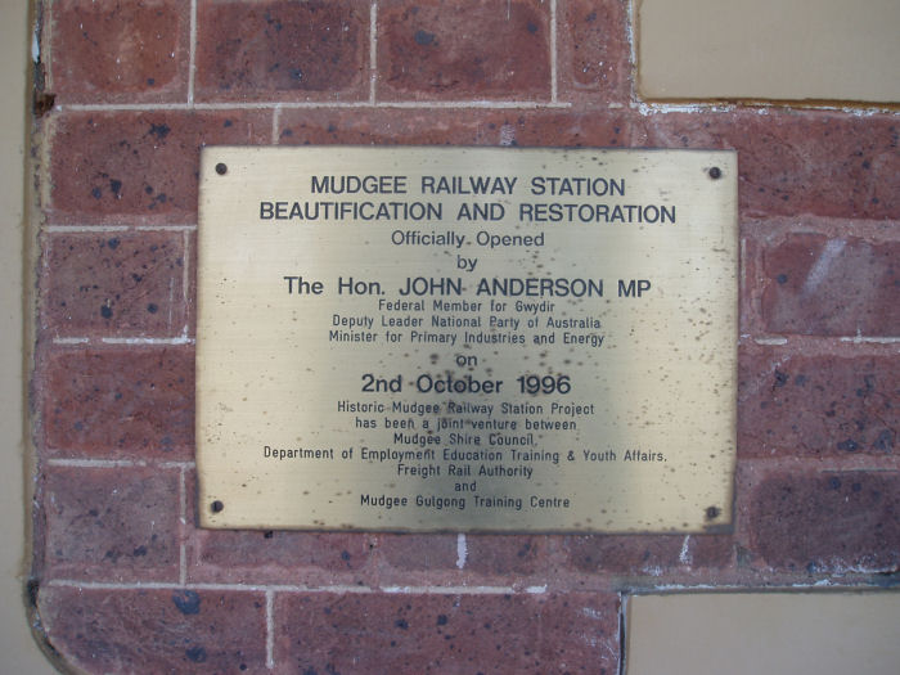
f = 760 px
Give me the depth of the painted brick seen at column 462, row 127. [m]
0.509 m
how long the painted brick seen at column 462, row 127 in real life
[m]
0.240 m
